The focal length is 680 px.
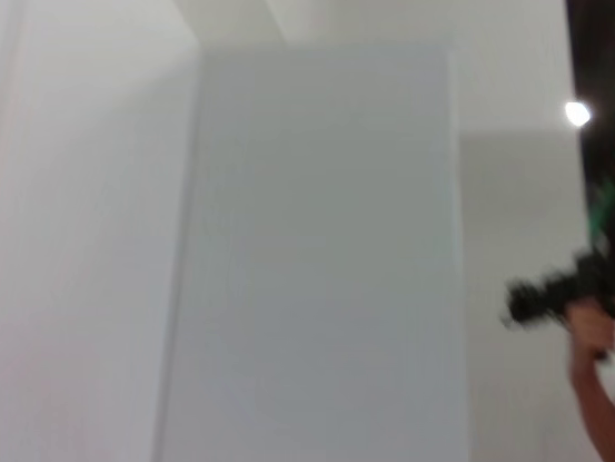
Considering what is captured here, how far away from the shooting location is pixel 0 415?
59.3 cm

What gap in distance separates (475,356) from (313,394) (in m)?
1.09

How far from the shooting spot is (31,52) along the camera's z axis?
65.2 cm

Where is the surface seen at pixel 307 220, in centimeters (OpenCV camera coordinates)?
(0.0, -1.4, 91.8)

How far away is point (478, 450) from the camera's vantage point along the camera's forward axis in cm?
177.8

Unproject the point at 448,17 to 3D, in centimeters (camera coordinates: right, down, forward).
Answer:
(41.1, -62.3, 196.9)

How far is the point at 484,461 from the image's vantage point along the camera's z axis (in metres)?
1.77

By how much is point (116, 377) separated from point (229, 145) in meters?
0.36

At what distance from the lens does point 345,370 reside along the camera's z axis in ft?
2.79

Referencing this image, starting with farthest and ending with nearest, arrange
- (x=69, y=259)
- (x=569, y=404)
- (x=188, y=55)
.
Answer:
1. (x=569, y=404)
2. (x=188, y=55)
3. (x=69, y=259)

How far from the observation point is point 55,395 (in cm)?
66.6

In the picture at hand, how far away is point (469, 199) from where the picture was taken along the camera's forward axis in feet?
6.10

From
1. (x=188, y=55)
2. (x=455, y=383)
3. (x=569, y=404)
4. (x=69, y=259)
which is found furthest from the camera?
(x=569, y=404)

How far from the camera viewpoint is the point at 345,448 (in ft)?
2.71

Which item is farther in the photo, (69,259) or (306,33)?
(306,33)

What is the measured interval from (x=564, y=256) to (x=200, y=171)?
1167 mm

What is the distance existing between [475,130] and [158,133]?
120.3cm

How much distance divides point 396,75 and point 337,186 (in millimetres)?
189

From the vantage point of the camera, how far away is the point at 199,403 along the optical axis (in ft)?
2.83

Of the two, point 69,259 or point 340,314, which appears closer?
point 69,259

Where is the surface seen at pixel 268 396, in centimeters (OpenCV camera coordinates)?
(-4.9, 20.8, 85.5)

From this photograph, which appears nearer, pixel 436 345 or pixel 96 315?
pixel 96 315

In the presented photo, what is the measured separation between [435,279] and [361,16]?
1328 millimetres
